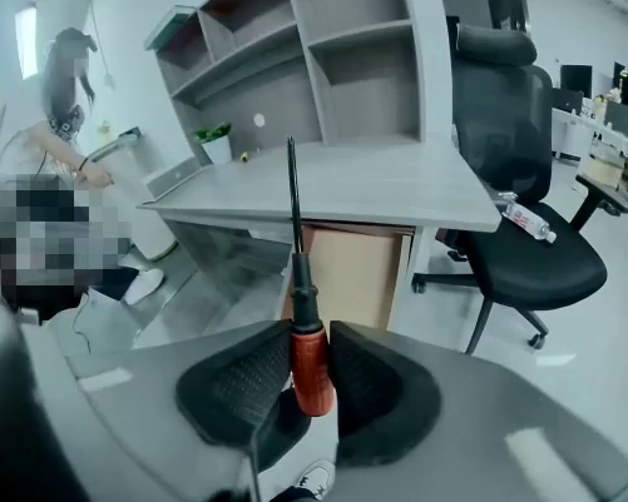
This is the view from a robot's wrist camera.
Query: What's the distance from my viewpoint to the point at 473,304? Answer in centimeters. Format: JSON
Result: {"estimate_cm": 71.5}
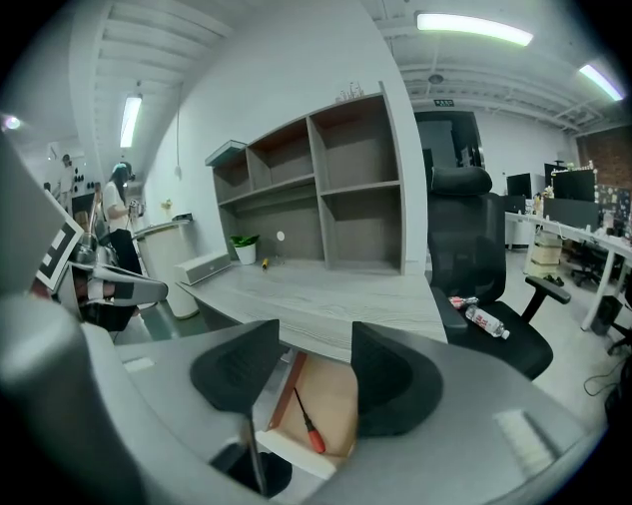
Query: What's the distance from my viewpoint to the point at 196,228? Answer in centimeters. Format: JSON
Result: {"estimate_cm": 114.7}
